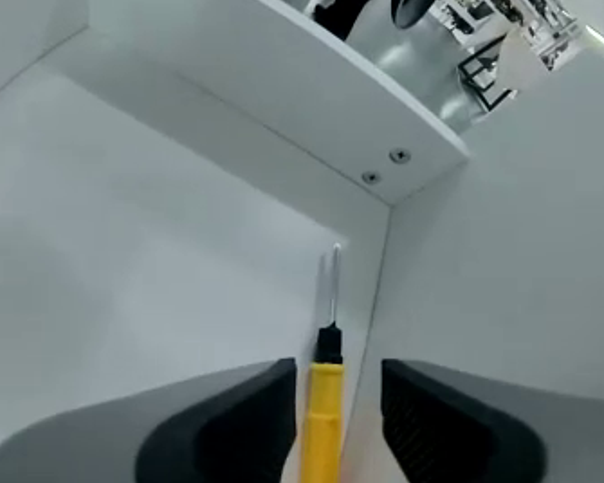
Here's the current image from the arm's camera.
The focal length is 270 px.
Query: What is the distance between the camera and pixel (325,136)?
(A) 36.5 cm
(B) 7.8 cm
(C) 79.2 cm
(D) 16.8 cm
Result: D
Query: What is the distance between the camera and pixel (244,29)?
(A) 5.7 cm
(B) 12.3 cm
Result: B
Query: What is the distance between the camera and pixel (588,195)?
(A) 13.1 cm
(B) 7.6 cm
(C) 22.4 cm
(D) 4.5 cm
Result: B
Query: What is the distance between the camera and pixel (134,345)?
(A) 38.9 cm
(B) 21.7 cm
(C) 12.1 cm
(D) 6.8 cm
Result: C
Query: What is the distance between the camera and pixel (377,318)?
(A) 9.8 cm
(B) 17.4 cm
(C) 30.9 cm
Result: B
Query: What is the distance between the camera and pixel (588,191)?
(A) 4.2 cm
(B) 14.0 cm
(C) 7.7 cm
Result: C
Query: depth from camera for pixel (114,303)
(A) 12.0 cm
(B) 20.4 cm
Result: A
